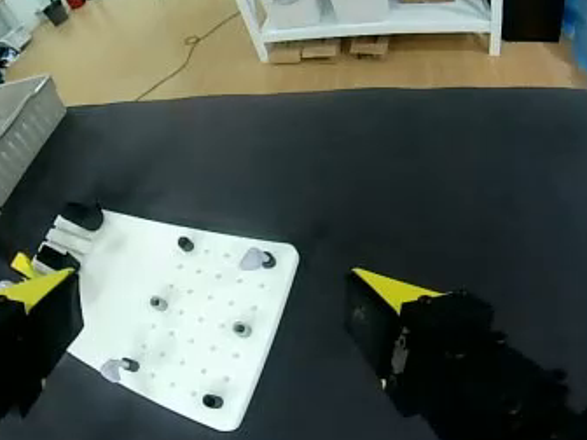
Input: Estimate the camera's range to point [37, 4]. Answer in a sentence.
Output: The distance from the camera to point [37, 4] is 3225mm.
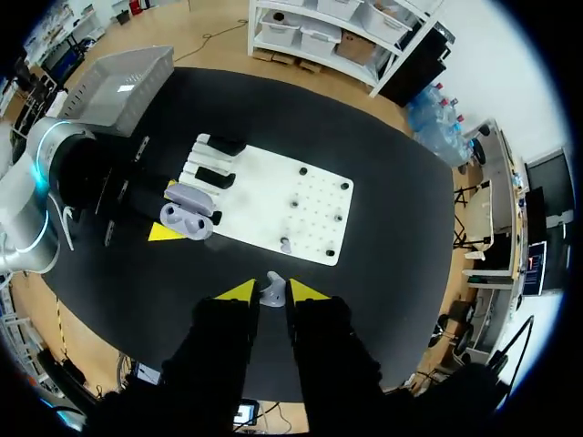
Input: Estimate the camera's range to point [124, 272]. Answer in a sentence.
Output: The distance from the camera to point [124, 272] is 253mm.
